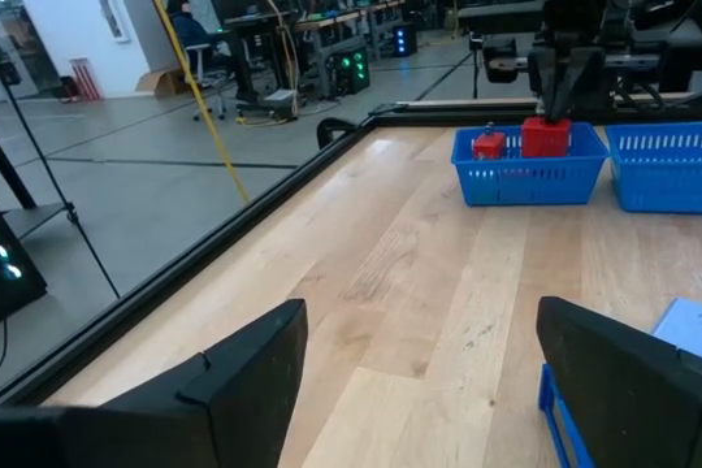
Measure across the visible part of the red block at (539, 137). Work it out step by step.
True size ≈ 4.6 cm
Edge pixels: (521, 137), (568, 137)
Size in the image = 568 - 521 = 47 px
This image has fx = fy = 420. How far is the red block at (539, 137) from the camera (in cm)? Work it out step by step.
Depth = focal length × true size / size in the image = 420 × 4.6 / 47 = 41.1 cm
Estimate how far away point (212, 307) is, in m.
0.365
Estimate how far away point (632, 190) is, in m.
0.392
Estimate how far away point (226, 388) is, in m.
0.064
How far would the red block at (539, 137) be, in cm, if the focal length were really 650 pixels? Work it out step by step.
Depth = focal length × true size / size in the image = 650 × 4.6 / 47 = 63.6 cm
